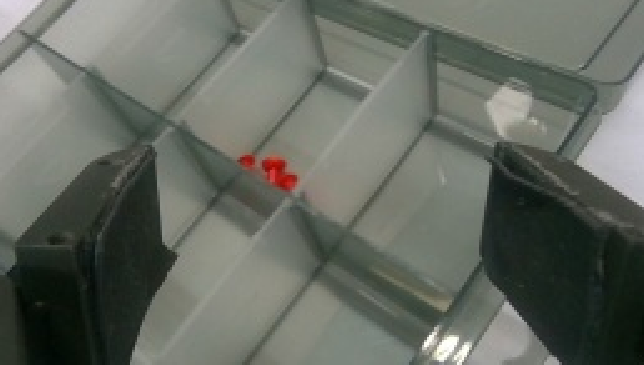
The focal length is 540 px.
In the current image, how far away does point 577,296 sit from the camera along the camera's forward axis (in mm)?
76

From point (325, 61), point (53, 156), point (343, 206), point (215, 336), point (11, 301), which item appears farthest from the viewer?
point (325, 61)

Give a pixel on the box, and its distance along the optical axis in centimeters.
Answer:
[255, 146], 20.0 centimeters

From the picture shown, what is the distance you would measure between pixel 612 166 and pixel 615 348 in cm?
11.5

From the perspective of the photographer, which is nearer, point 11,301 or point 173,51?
point 11,301

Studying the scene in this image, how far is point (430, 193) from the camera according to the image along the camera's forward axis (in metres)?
0.179

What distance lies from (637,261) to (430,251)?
0.102 metres

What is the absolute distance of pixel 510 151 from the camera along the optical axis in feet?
0.315

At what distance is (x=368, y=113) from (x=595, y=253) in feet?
0.290

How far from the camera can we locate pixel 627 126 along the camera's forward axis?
0.584ft

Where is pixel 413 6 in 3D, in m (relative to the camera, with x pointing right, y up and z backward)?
(0.036, 0.071, -0.223)

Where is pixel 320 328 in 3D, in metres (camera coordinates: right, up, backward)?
(-0.001, -0.045, -0.165)

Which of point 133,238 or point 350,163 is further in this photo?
point 350,163

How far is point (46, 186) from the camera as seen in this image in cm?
19.1

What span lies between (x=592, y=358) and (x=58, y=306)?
7.0 cm

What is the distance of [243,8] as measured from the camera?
0.228 meters

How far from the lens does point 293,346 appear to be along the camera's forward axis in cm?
16.3

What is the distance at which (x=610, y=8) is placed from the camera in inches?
7.93
